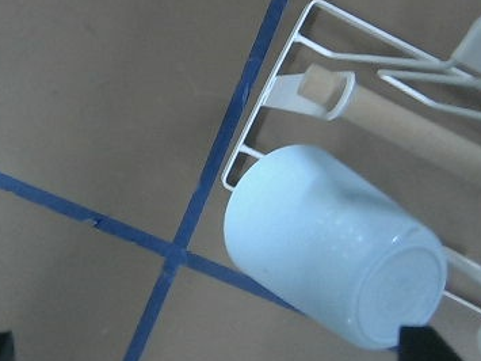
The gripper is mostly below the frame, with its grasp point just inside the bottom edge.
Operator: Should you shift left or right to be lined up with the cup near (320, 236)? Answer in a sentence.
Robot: The side of the gripper that the cup near (320, 236) is on is the right.
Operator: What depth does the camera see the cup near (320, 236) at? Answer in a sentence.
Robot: As far as I can tell, the cup near (320, 236) is 273 mm from the camera.
